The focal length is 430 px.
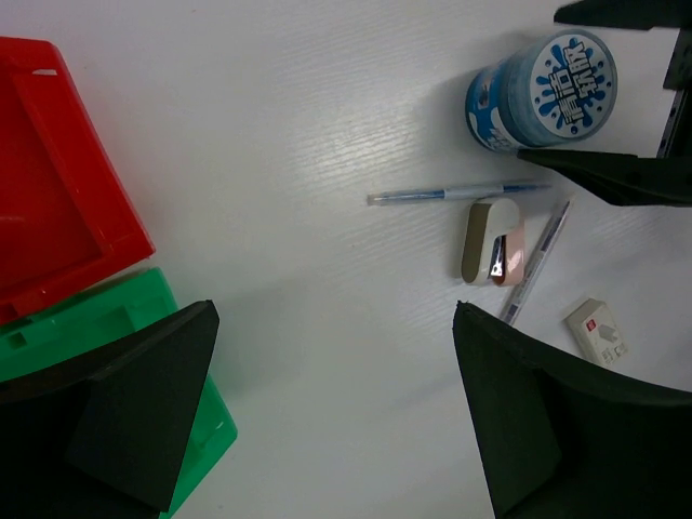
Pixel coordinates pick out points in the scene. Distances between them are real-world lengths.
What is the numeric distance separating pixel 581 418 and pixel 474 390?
6.0cm

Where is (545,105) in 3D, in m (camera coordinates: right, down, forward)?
(0.113, -0.089, 0.244)

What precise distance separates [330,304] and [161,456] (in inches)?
7.75

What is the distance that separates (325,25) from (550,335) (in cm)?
29.4

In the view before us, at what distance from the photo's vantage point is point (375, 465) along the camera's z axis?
0.33 meters

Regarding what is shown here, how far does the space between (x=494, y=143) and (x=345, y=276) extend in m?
0.14

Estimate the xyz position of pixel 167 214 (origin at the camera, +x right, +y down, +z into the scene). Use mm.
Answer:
(-116, -29, 266)

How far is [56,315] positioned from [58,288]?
13 millimetres

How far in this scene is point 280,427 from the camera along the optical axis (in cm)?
30.5

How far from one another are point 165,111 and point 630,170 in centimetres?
27.5

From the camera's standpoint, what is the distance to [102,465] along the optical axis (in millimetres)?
83

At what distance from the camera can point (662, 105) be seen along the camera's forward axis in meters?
0.35

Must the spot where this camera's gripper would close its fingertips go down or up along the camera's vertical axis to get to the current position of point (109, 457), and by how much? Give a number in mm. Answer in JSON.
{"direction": "down", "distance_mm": 22}

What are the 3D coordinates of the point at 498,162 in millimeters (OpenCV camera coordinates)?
(112, -73, 318)

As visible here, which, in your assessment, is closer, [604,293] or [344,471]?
[344,471]

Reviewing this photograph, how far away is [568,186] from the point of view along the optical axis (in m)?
0.34

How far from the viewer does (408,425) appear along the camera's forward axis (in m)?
0.33

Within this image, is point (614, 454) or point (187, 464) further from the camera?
point (187, 464)

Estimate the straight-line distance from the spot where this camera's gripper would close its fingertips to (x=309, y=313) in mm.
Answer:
152

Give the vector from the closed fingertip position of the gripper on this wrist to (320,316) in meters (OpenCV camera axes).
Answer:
(-0.014, 0.021, 0.151)

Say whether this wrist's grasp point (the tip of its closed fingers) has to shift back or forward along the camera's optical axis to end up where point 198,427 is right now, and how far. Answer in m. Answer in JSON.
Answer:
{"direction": "forward", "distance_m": 0.097}

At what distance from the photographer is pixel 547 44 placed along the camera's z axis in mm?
238

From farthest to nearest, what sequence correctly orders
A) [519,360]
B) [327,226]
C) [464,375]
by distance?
[327,226]
[464,375]
[519,360]

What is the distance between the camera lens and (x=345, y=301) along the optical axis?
30.3cm

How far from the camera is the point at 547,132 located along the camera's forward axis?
0.24m

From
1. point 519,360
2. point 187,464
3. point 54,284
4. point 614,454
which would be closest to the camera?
point 614,454

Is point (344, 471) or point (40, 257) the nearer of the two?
point (40, 257)
